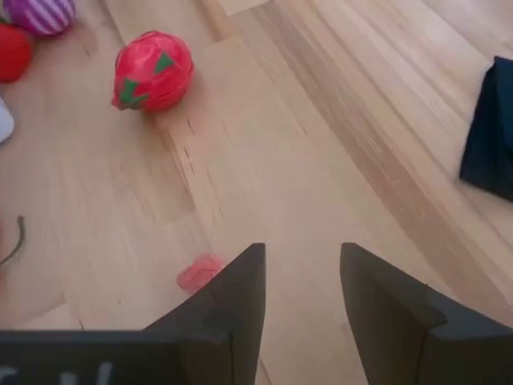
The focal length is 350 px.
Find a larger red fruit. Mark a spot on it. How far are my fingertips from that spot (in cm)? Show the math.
Where the fingertips would meet: at (309, 253), depth ≈ 10.9 cm
Larger red fruit: at (153, 70), depth ≈ 23.0 cm
Forward = object depth − fingertip depth = 23.0 − 10.9 = 12.1 cm
Right of the fingertips ≈ -9.2 cm
Down from the fingertips ≈ -10.1 cm
Total distance = √(forward² + right² + down²) = √(12.1² + (-9.2)² + (-10.1)²) = 18.2 cm
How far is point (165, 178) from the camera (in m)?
0.242
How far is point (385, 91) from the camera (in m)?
0.266
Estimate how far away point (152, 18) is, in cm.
31.5
